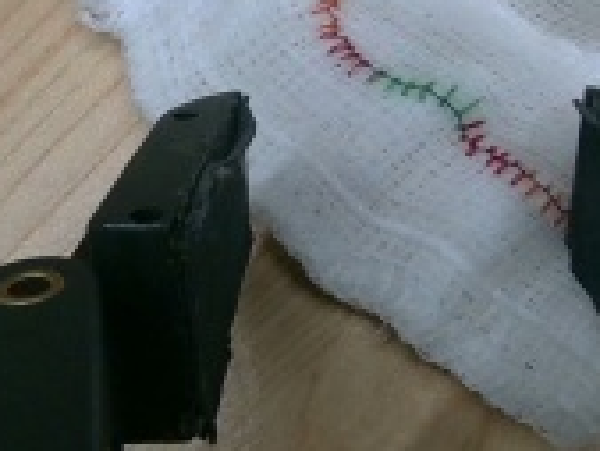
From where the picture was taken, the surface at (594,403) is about 9.9 cm away.
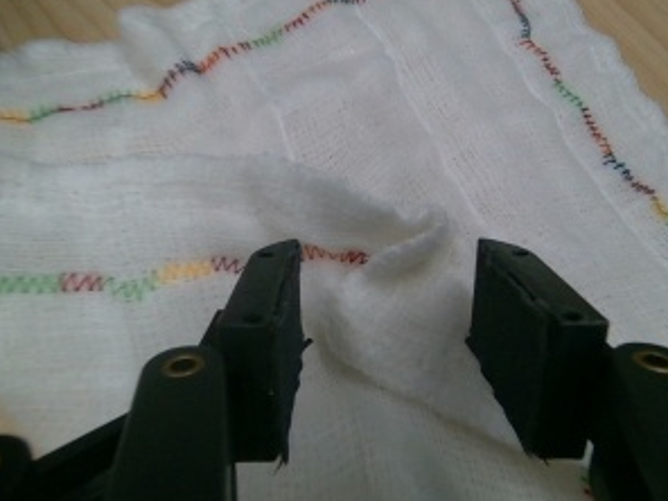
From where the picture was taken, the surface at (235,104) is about 15.5 cm away.
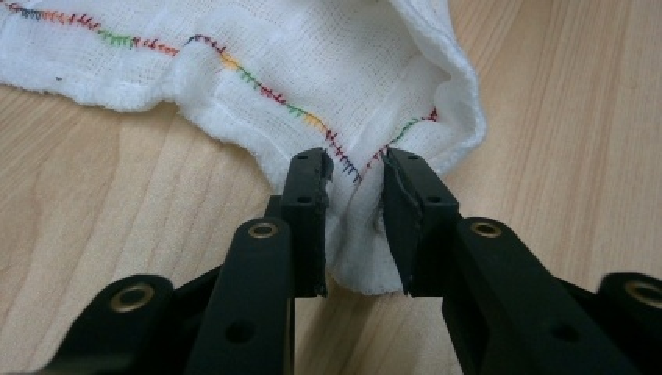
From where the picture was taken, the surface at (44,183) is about 10.7 cm away.
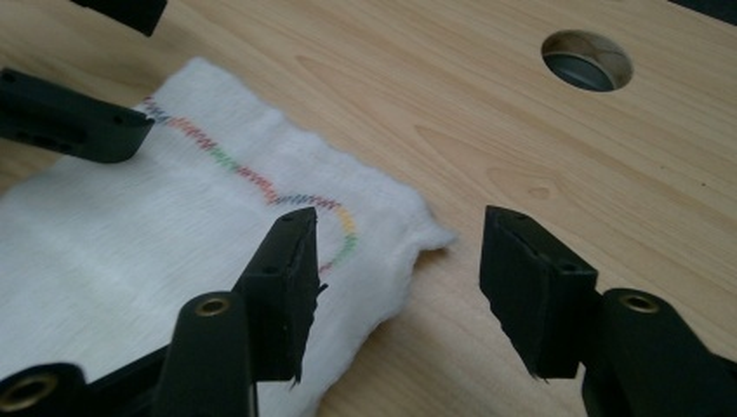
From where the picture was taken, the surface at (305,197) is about 14.7 cm away.
